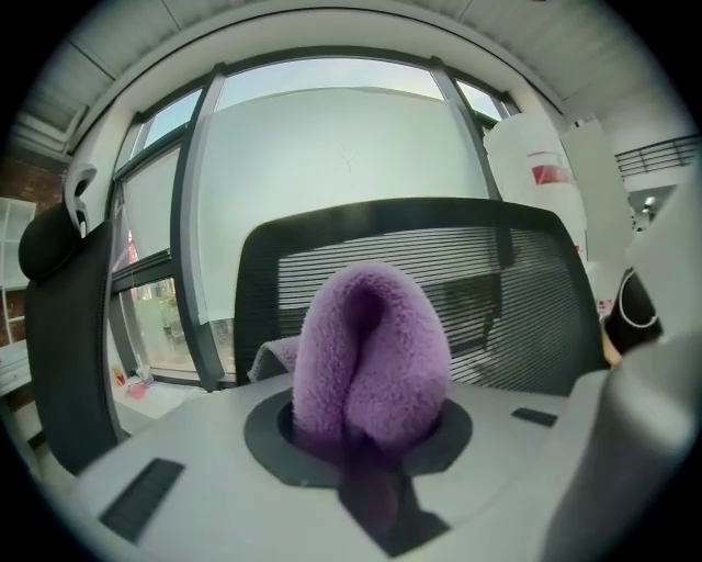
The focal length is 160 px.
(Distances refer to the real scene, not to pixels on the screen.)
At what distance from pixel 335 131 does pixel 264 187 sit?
1.545 feet

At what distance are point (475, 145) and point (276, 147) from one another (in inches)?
47.77

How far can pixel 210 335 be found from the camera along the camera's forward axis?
2.232ft

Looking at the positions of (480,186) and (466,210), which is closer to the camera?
(466,210)

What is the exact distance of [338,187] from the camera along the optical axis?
0.727 meters

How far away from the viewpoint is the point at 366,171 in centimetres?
73.5

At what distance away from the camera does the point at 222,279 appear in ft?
2.277

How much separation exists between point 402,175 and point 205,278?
1143 mm

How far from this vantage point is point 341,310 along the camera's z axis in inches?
2.68

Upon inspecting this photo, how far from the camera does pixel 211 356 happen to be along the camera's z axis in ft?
2.172

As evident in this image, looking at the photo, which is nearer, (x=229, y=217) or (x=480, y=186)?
(x=229, y=217)

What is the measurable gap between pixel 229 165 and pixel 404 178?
920 millimetres

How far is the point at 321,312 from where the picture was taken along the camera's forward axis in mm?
68

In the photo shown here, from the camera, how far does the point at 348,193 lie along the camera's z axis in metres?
0.737

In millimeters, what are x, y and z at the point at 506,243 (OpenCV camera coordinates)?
(196, -49, 165)

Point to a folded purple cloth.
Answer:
(368, 351)

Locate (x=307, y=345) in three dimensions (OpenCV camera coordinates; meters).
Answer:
(-0.020, 0.028, 0.067)
